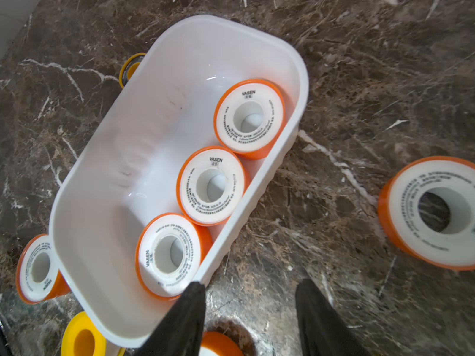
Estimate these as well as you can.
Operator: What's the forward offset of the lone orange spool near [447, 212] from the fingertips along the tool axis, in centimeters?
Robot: 6.7 centimeters
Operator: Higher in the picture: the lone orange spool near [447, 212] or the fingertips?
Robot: the lone orange spool near [447, 212]
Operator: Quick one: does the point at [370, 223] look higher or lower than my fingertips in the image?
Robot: higher
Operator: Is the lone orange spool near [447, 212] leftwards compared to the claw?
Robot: no
